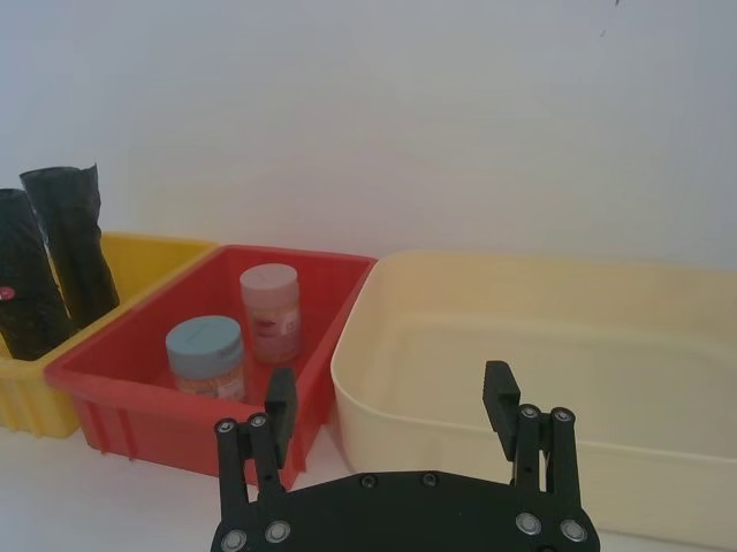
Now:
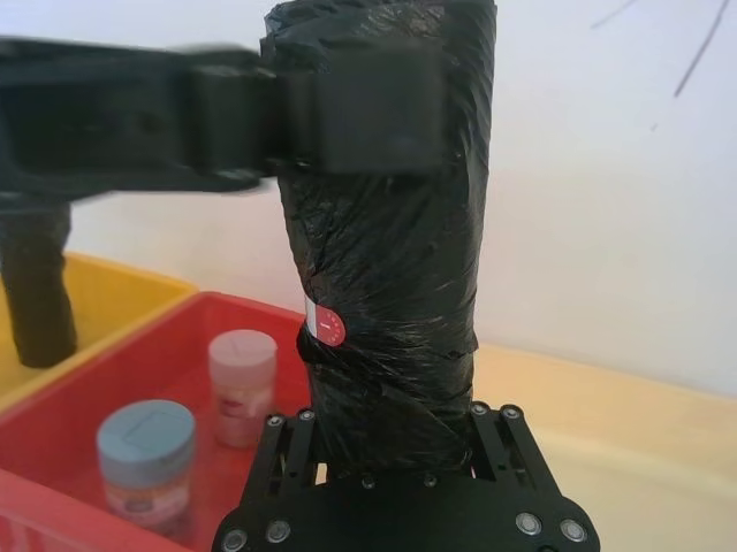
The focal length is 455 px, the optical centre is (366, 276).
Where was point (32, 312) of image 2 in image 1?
[80, 276]
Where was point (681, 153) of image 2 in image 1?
[628, 55]
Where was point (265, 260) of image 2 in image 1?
[273, 213]
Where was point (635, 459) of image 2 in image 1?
[620, 332]
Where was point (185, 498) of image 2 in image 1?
[242, 390]
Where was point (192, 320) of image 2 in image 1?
[218, 269]
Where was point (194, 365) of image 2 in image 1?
[225, 309]
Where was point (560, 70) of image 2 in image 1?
out of view
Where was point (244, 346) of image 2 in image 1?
[269, 275]
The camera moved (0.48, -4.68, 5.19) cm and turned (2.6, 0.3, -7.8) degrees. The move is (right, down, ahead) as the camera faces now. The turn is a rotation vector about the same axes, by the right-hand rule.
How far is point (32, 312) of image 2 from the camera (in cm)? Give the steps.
Same point in image 1: (80, 276)
Lens distortion: small
Without the rotation = (80, 276) rotated by (-2.6, -0.3, 7.8) degrees = (78, 258)
Shift in y = 258 - 312 = -54 px
Pixels from centre = 258 - 276 = -18 px
Depth = (focal length · move down - pixels from centre · move ahead) / shift = (455 · (-4.68) - (-18) · 5.19) / (-54) = (-2129.4 - (-93.42)) / (-54) = -2035.98 / (-54) = 37.7 cm
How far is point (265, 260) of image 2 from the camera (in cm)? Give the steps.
Same point in image 1: (273, 213)
Lens distortion: small
Without the rotation = (273, 213) rotated by (-2.6, -0.3, 7.8) degrees = (279, 222)
Shift in y = 222 - 260 = -38 px
Pixels from centre = 222 - 276 = -54 px
Depth = (focal length · move down - pixels from centre · move ahead) / shift = (455 · (-4.68) - (-54) · 5.19) / (-38) = (-2129.4 - (-280.26)) / (-38) = -1849.14 / (-38) = 48.7 cm
